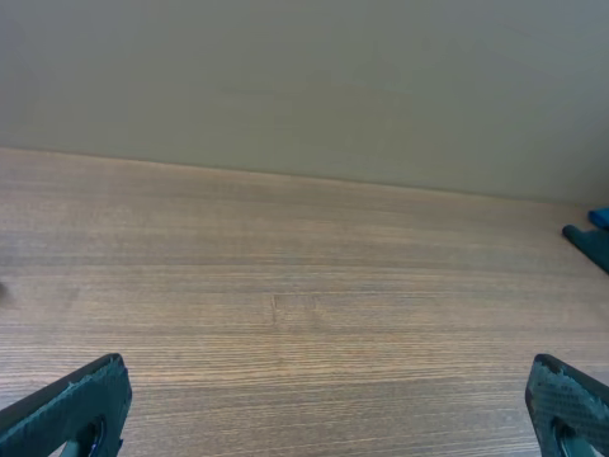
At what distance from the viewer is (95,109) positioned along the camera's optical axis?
1.775ft

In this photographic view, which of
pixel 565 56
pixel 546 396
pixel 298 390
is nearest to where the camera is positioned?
pixel 546 396

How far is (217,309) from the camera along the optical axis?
0.358 m

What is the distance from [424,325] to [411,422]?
0.110 meters

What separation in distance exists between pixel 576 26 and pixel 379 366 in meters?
0.562

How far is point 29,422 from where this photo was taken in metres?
0.068

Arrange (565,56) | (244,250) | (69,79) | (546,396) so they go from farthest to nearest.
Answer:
(565,56) > (69,79) > (244,250) > (546,396)

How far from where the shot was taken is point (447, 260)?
1.608 ft

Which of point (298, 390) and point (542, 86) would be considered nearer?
point (298, 390)

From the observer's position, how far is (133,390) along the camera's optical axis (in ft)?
0.916

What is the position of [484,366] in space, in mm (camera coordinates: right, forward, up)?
(156, 347, -120)

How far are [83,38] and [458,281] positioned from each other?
1.697ft

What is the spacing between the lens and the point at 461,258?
1.645 ft

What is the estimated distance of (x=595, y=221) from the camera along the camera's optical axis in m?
0.681

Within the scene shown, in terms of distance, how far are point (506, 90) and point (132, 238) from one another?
1.810 feet

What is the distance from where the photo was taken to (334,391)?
0.302 meters

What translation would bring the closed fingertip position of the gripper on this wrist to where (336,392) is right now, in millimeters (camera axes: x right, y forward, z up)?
(19, 206, -87)

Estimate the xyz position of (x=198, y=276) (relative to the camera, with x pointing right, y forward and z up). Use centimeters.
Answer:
(-9.9, 39.3, -4.5)

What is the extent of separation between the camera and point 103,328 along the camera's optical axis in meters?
0.321

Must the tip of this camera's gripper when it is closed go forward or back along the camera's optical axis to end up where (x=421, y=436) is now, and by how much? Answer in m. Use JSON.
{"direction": "forward", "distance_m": 0.185}

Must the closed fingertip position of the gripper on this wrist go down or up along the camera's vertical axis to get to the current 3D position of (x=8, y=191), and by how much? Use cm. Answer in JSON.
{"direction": "up", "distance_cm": 7.4}

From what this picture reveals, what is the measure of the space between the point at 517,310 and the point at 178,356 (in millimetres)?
341

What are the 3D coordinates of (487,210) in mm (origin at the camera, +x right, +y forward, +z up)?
(298, 650, 30)

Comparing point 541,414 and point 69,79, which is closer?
point 541,414

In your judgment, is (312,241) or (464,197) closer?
(312,241)

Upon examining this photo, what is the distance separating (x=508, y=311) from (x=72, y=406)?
0.432 metres

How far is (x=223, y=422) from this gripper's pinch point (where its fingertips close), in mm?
205
